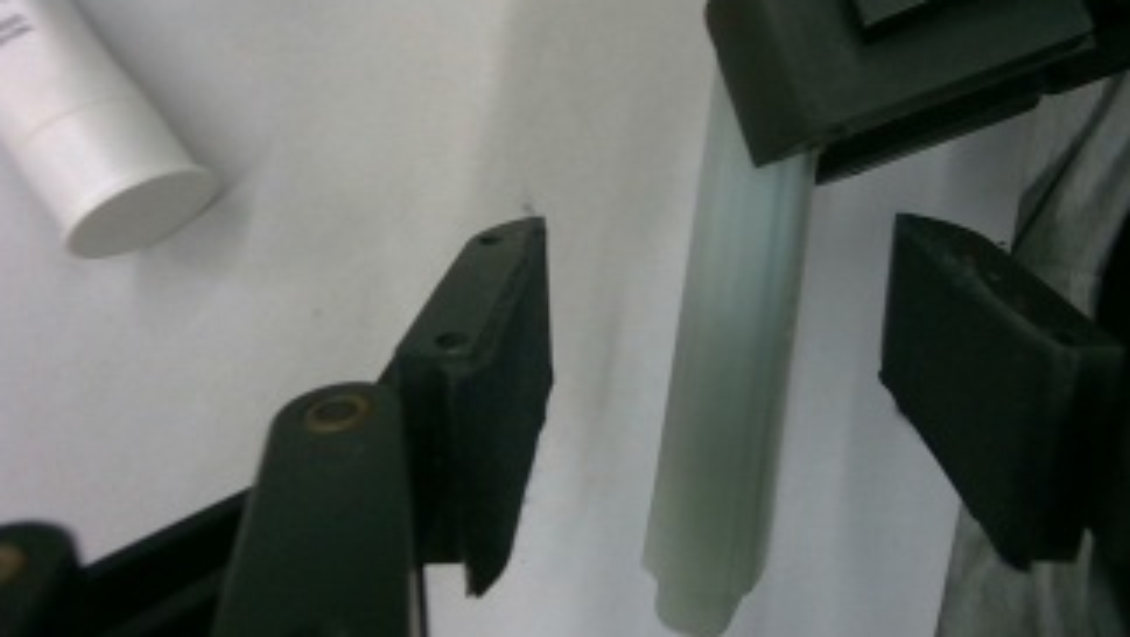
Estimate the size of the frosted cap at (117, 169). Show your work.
True size: about 2.8 cm
Endpoints: (83, 111), (157, 238)
Size in pixels = sqrt((157 - 83)^2 + (238 - 111)^2) = 147 px
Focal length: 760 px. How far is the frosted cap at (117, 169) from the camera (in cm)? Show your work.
Depth = focal length * true size / size in pixels = 760 * 2.8 / 147 = 14.5 cm
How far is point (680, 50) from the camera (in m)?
0.170
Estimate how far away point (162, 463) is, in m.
0.150
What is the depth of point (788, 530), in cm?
16.0
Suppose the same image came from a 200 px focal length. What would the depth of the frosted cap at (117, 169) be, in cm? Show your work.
Depth = focal length * true size / size in pixels = 200 * 2.8 / 147 = 3.8 cm
